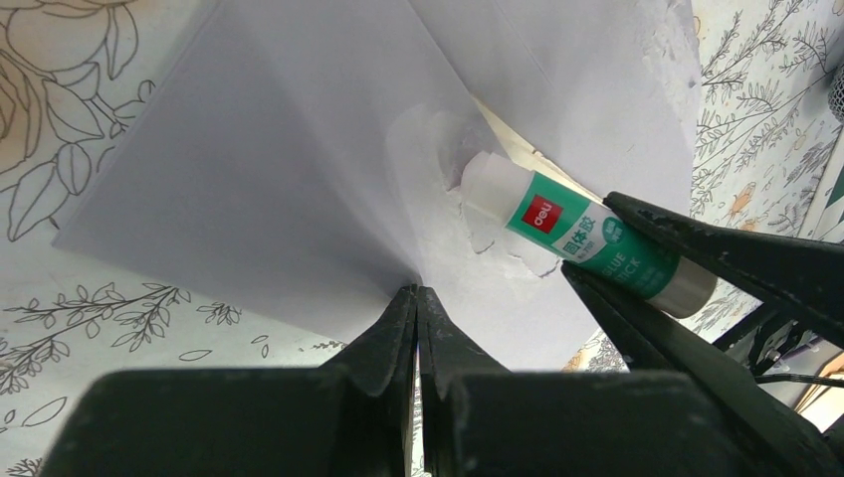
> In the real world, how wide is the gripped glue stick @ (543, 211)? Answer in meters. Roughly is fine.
0.02 m
